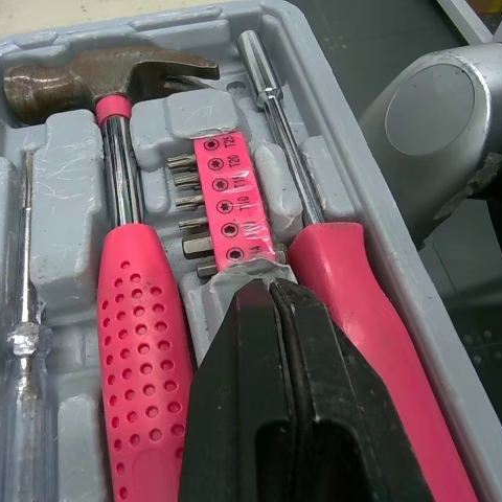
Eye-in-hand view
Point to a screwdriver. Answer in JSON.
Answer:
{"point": [357, 303]}
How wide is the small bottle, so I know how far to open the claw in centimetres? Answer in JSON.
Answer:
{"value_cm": null}
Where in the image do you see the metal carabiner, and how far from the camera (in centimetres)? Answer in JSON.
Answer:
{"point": null, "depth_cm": null}
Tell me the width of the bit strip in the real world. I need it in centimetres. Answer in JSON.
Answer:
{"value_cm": 1.6}
